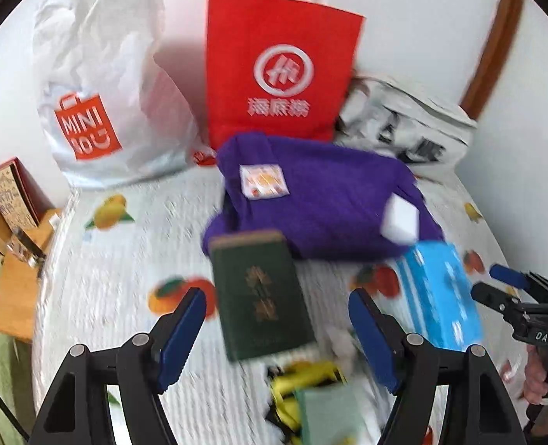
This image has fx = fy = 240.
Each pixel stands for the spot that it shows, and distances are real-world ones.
| Euclidean pixel [227, 260]–pixel [392, 135] | 14.5 inches |
| farther of pixel [283, 229] and pixel [440, 341] | Pixel [283, 229] |
| less depth (pixel [227, 260] vs pixel [392, 135]) | Pixel [227, 260] |
| pixel [256, 426] compared to pixel [322, 208], nearer | Pixel [256, 426] |
